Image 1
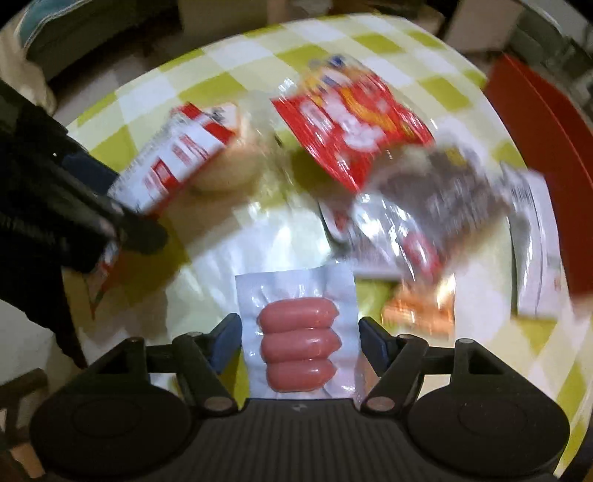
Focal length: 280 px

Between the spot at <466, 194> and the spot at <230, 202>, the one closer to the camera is the spot at <466, 194>.
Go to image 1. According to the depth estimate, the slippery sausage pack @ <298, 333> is 12.9 centimetres from the camera.
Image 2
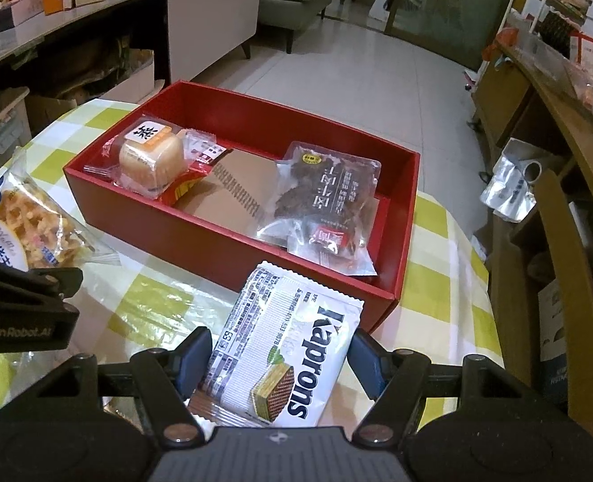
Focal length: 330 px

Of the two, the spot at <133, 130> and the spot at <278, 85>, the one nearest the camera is the spot at <133, 130>.
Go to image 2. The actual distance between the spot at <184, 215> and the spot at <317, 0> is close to 141.4 centimetres.
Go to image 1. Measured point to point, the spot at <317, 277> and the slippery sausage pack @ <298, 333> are 3.0 centimetres apart.
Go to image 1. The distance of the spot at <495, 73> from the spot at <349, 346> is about 36.0 centimetres.
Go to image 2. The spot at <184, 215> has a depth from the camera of 21.6 centimetres.
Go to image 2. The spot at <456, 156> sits 98.4 centimetres from the camera.
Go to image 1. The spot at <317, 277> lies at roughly 14.0 centimetres from the camera.
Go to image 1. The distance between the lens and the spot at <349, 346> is 13.1 centimetres.
